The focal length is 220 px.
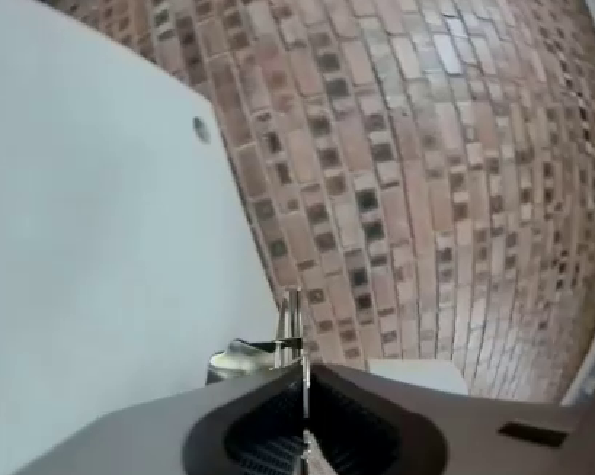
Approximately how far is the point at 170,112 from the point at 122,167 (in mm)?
158

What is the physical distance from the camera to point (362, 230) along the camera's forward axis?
508 mm

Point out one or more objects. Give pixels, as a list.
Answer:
- clip (290,326)

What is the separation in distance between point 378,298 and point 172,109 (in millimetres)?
606

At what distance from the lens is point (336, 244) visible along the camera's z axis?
521 mm

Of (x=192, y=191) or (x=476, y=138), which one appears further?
(x=476, y=138)

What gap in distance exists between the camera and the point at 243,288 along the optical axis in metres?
0.40

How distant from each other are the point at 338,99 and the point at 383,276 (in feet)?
1.43

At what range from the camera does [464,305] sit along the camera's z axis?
540 millimetres

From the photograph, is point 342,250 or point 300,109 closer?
point 300,109

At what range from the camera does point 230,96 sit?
0.44 meters

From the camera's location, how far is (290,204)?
0.50 metres

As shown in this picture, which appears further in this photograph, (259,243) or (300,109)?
(259,243)

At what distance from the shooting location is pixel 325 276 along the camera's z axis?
21.41 inches

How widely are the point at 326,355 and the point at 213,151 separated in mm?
621

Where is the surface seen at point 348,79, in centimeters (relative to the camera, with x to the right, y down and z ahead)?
(11.0, -34.9, 42.1)

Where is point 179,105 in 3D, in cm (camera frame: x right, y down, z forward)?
(-19.4, -22.2, 31.1)

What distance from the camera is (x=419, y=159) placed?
1.498ft
